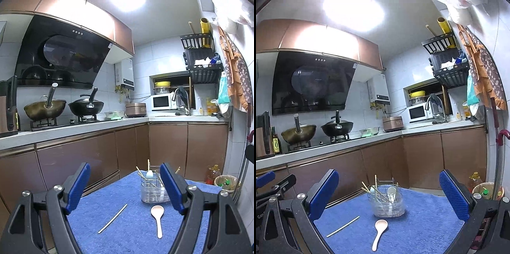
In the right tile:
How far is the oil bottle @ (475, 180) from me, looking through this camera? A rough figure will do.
I'd say 71cm.
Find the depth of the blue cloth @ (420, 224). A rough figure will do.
It's roughly 32cm from the lens.
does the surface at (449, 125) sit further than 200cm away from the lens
No.
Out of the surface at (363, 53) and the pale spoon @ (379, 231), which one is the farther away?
I think the surface at (363, 53).
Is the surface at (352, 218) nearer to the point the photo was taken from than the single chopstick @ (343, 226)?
No.
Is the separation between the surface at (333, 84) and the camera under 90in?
Yes.
